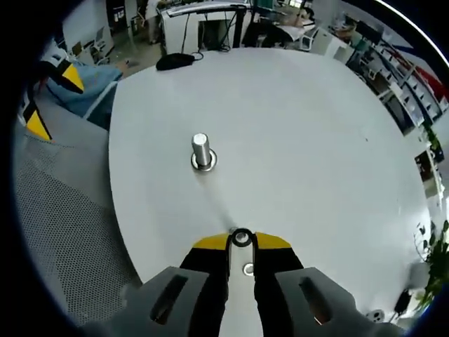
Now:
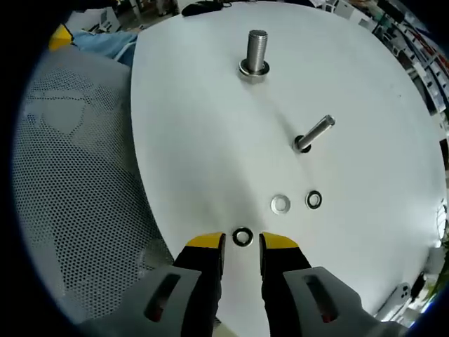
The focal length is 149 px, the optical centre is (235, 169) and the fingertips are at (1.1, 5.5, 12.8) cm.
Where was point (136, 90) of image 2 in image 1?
[113, 161]
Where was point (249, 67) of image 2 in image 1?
[198, 162]
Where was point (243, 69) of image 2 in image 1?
[194, 162]
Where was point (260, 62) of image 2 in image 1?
[207, 158]
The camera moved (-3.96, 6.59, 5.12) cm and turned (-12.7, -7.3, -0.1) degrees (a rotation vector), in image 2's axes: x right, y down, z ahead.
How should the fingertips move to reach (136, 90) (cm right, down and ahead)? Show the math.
Match in image 1: (113, 161)
Lens distortion: too large to triangulate
Estimated depth ≈ 16.7 cm
Right of the camera ≈ -15.2 cm
Down from the camera ≈ -12.0 cm
From the fingertips = (right, down, depth) - fingertips = (-15.2, -12.0, 16.7) - (1.1, 5.5, 12.8) = (-16.3, -17.5, 3.9) cm
Between the fingers? no
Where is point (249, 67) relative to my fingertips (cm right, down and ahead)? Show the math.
Match in image 1: (198, 162)
Lens distortion: too large to triangulate
Estimated depth ≈ 14.1 cm
Right of the camera ≈ 1.6 cm
Down from the camera ≈ -11.7 cm
From the fingertips = (right, down, depth) - fingertips = (1.6, -11.7, 14.1) - (1.1, 5.5, 12.8) = (0.5, -17.2, 1.3) cm
Between the fingers? no
